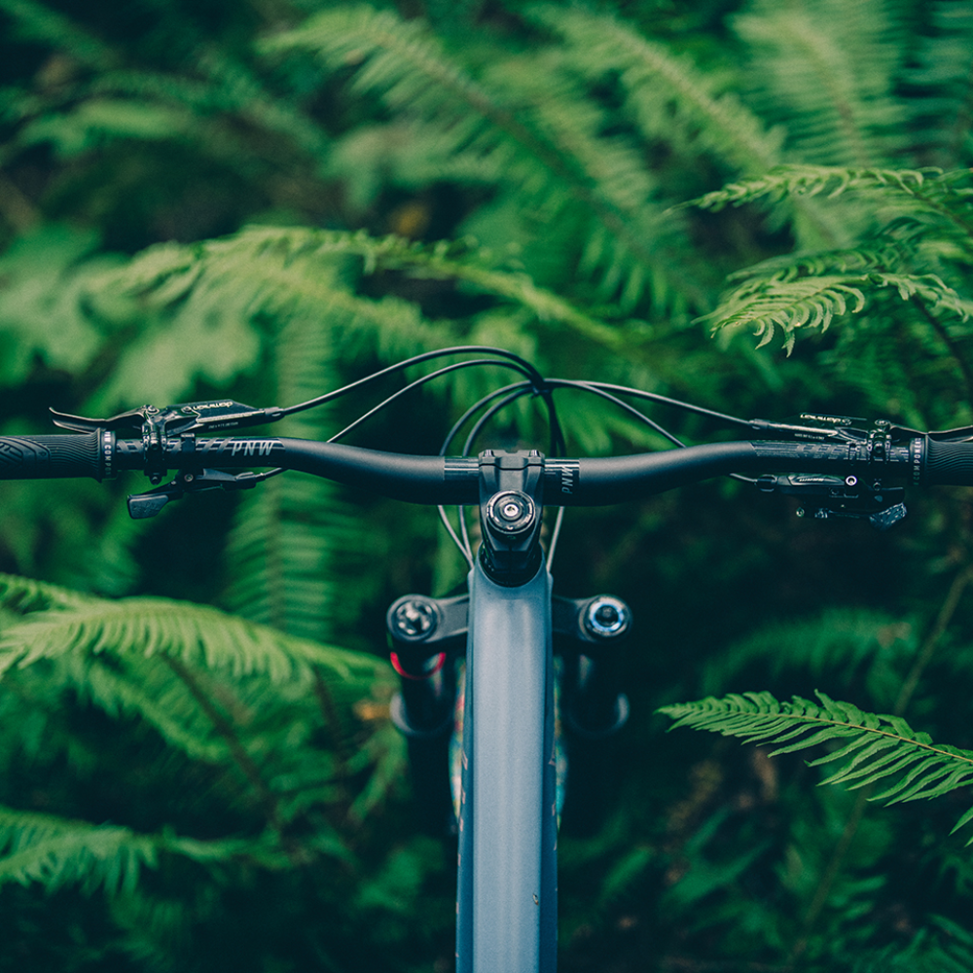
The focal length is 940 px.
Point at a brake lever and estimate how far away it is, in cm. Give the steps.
Location: (175, 416)
Edge pixels: (54, 422), (282, 413)
Apparent size = √((282 − 54)² + (422 − 413)²) = 228 px
Physical size ≈ 14.3 cm
Depth = focal length × physical size ÷ apparent size = 940 × 14.3 ÷ 228 = 59.0 cm
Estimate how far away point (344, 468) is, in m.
0.603
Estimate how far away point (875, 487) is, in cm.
59.2
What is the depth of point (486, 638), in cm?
58.1
